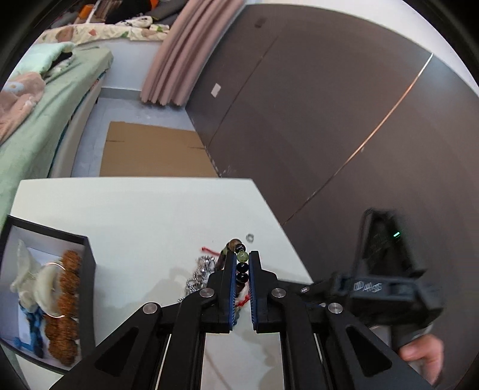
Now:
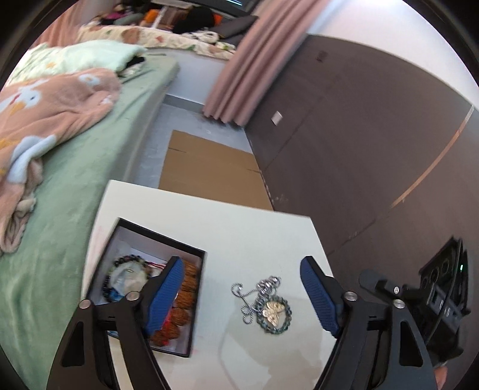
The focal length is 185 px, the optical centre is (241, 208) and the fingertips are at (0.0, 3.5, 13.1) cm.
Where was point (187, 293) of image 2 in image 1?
[70, 296]
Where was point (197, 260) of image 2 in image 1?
[81, 249]
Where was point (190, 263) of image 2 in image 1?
[72, 255]
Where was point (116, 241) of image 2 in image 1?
[13, 244]
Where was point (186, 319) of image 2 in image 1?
[76, 331]
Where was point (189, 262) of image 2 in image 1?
[74, 255]
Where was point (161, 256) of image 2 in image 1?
[58, 253]
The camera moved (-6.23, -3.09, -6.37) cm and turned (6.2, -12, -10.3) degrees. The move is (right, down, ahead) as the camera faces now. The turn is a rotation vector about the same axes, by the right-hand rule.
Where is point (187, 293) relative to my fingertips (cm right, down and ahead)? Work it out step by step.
In image 1: (70, 296)
Lens distortion: too large to triangulate
Depth by eye ≈ 15.8 cm
Right of the camera ≈ -5.1 cm
Down from the camera ≈ 8.1 cm
From the fingertips = (right, down, depth) - fingertips = (-5.1, 8.1, 15.8) - (0.0, 3.5, 13.1) = (-5.1, 4.6, 2.7) cm
Between the fingers? no
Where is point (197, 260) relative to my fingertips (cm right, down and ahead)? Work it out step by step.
In image 1: (81, 249)
Lens distortion: too large to triangulate
Depth by eye ≈ 19.2 cm
Right of the camera ≈ -4.7 cm
Down from the camera ≈ 5.6 cm
From the fingertips = (right, down, depth) - fingertips = (-4.7, 5.6, 19.2) - (0.0, 3.5, 13.1) = (-4.7, 2.1, 6.1) cm
Between the fingers? no
